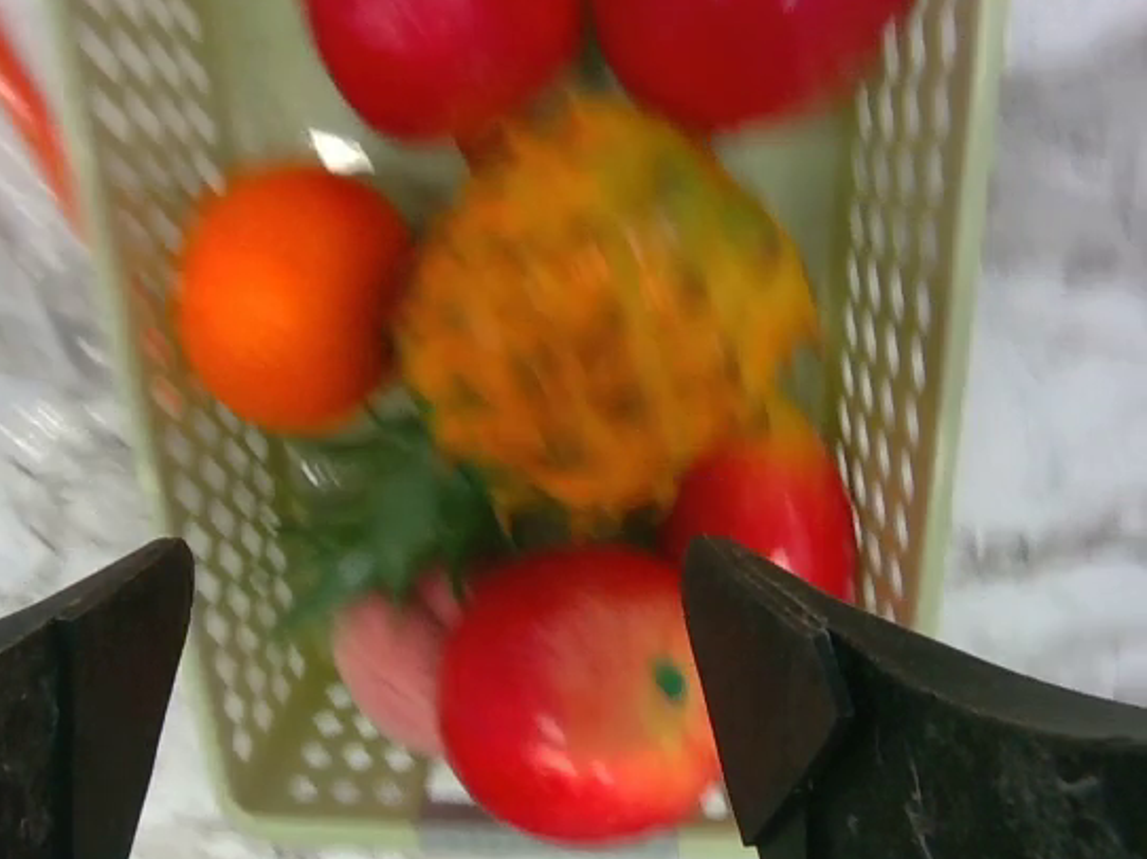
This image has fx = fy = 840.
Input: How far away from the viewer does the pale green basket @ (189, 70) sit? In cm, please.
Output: 24.2 centimeters from the camera.
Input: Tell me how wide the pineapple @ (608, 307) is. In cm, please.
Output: The pineapple @ (608, 307): about 9.2 centimeters.
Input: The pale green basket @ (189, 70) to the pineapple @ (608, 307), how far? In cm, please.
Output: ~15.0 centimeters
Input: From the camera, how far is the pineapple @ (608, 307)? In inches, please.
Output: The pineapple @ (608, 307) sits about 7.2 inches away.
